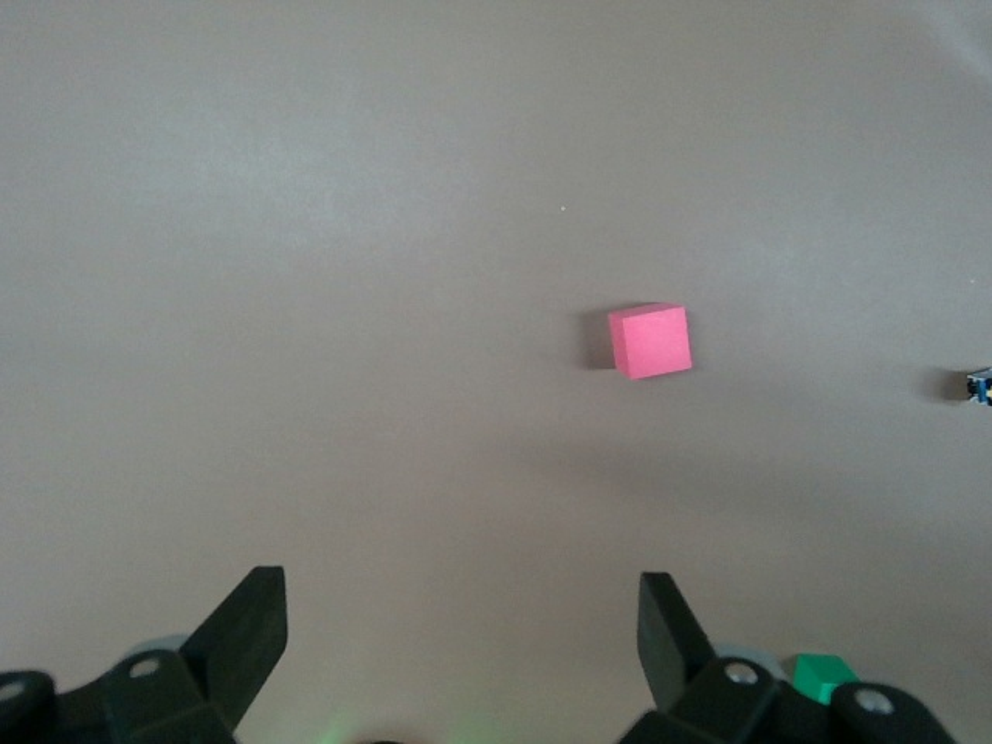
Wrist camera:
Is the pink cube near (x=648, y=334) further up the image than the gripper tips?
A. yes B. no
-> A.
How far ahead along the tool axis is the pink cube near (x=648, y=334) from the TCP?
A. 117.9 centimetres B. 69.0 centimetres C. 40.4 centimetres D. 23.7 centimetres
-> C.
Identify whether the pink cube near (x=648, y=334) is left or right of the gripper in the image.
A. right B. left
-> A.
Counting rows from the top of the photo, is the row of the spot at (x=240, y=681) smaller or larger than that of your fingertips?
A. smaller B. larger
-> B.
